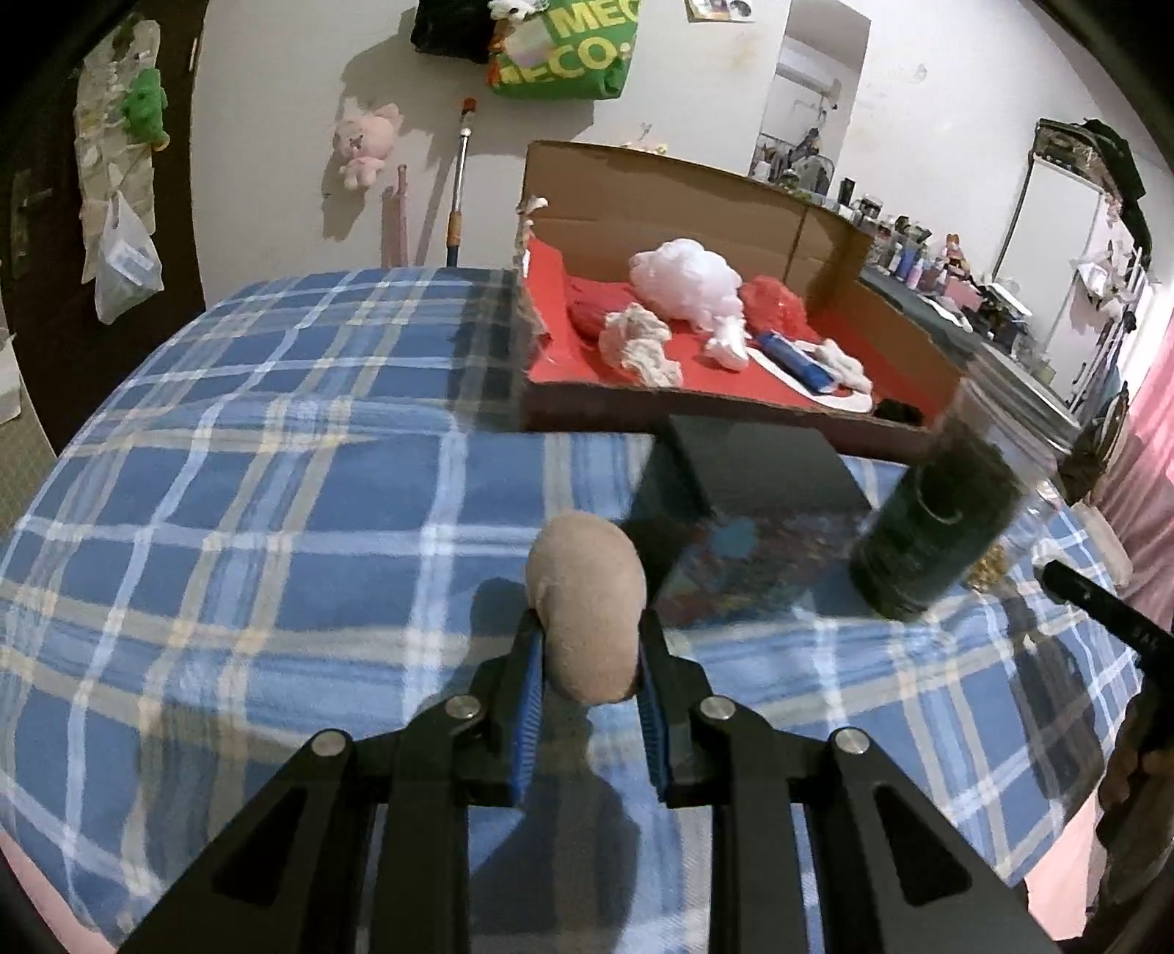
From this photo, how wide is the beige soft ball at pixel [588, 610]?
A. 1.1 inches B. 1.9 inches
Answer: A. 1.1 inches
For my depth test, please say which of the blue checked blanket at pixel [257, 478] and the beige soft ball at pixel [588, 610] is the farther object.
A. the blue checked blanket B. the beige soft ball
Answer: A. the blue checked blanket
